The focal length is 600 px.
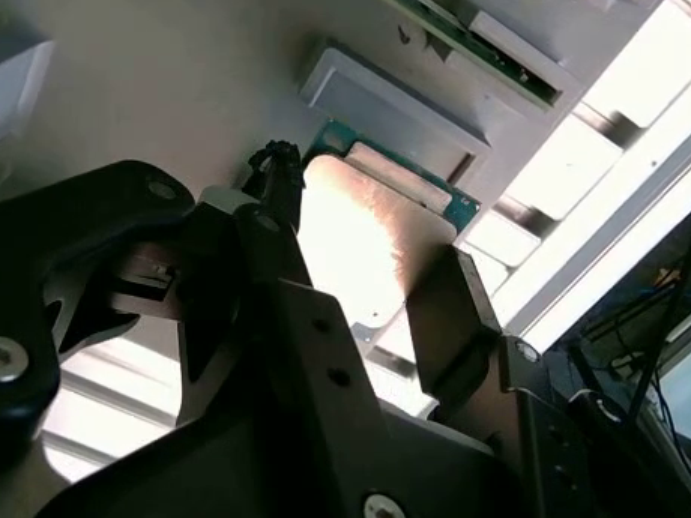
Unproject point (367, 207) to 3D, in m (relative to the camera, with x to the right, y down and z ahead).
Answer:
(0.005, -0.013, 0.149)

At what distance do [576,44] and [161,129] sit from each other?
12.6 centimetres

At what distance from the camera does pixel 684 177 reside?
0.670 feet

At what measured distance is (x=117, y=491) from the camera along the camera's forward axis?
0.061 m

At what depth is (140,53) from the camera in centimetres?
17.1

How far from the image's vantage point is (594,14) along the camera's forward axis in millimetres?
169

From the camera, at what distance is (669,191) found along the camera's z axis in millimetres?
207

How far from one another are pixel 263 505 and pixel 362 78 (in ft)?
0.413

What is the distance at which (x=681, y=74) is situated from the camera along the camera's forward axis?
0.186 m

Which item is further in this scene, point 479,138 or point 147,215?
point 479,138

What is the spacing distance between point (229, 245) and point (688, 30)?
154 mm

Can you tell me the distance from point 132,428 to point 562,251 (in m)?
0.196

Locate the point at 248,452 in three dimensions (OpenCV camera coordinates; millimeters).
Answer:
(-12, 24, 73)

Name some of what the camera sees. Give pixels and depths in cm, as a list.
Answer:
- cpu (370, 236): 15.4 cm

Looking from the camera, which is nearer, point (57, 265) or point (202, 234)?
point (57, 265)

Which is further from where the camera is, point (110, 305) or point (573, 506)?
point (110, 305)

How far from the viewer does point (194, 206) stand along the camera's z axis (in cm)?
11.5

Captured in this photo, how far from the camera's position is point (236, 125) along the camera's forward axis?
0.601ft
